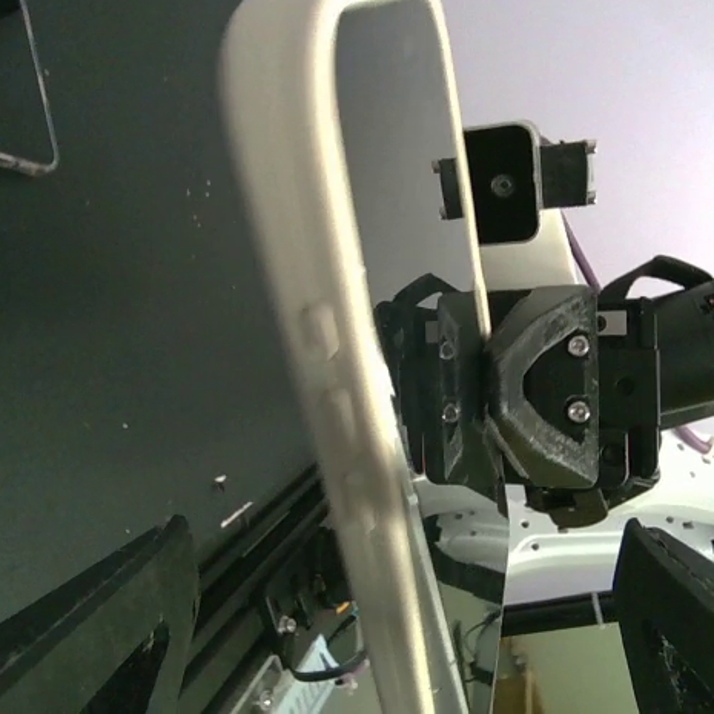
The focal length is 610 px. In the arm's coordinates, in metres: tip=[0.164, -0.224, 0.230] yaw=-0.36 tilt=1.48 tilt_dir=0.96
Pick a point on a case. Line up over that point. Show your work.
Case: pixel (324, 330)
Where the gripper would land: (404, 559)
Offset right in the image ≈ -0.038 m
Offset up in the image ≈ 0.011 m
Image right, in the arm's axes = (cos(yaw), sin(yaw)) = (cos(-0.36), sin(-0.36)) = (0.936, -0.352)
Image up, in the arm's axes = (-sin(yaw), cos(yaw)) = (0.352, 0.936)
Move = offset right × image right + offset up × image up = -0.038 × (0.936, -0.352) + 0.011 × (0.352, 0.936) = (-0.032, 0.024) m
New position = tip + move = (0.164, -0.224) + (-0.032, 0.024) = (0.132, -0.200) m
Distance to move = √((-0.032)² + 0.024²) = 0.040 m
Lined up before moving (within 0.02 m)? 0.040 ≥ 0.02, so no
